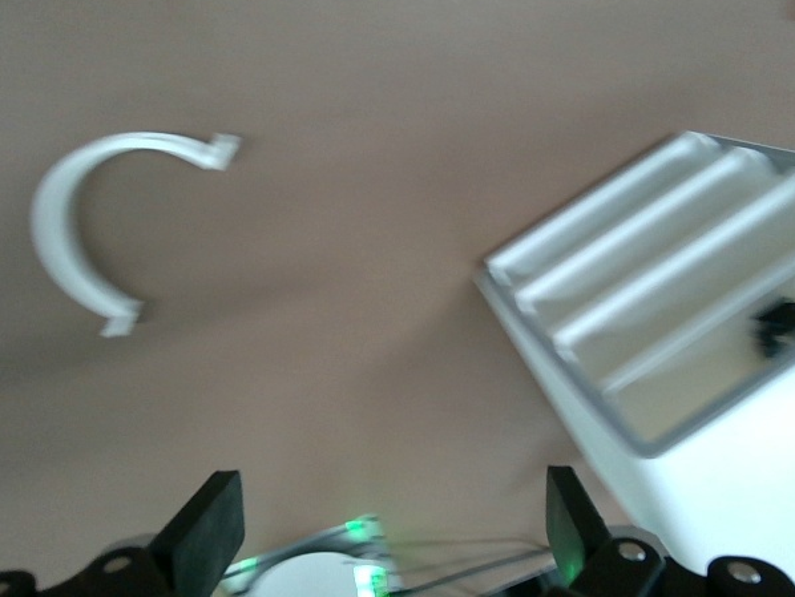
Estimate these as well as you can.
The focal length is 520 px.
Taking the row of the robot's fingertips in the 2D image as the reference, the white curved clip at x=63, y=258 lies above it.
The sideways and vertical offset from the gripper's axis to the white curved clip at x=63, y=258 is 281 mm to the left and 61 mm up.
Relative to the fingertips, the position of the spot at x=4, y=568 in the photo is lower.
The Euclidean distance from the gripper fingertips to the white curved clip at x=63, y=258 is 379 mm.
